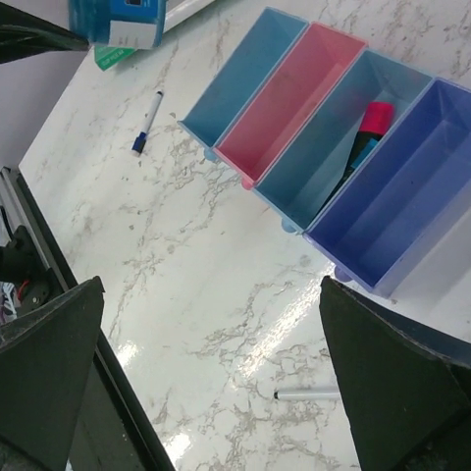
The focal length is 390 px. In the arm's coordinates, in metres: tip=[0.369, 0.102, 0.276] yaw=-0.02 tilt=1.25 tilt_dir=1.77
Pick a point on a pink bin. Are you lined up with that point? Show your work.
Pink bin: pixel (325, 53)
Going straight down, the gripper lands at: (364, 331)
Offset right in the image ~ 0.004 m
Offset up in the image ~ 0.291 m
Image right, in the arm's axes = (cos(yaw), sin(yaw)) = (cos(-0.02), sin(-0.02)) = (1.000, -0.020)
Image up, in the arm's axes = (-sin(yaw), cos(yaw)) = (0.020, 1.000)
Move = offset right * image right + offset up * image up = 0.004 * (1.000, -0.020) + 0.291 * (0.020, 1.000) = (0.010, 0.291) m
Target = tip + move = (0.369, 0.102) + (0.010, 0.291) = (0.379, 0.393) m
Distance to move = sqrt(0.010**2 + 0.291**2) = 0.291 m
Lined up (within 0.02 m)? 0.291 >= 0.02, so no
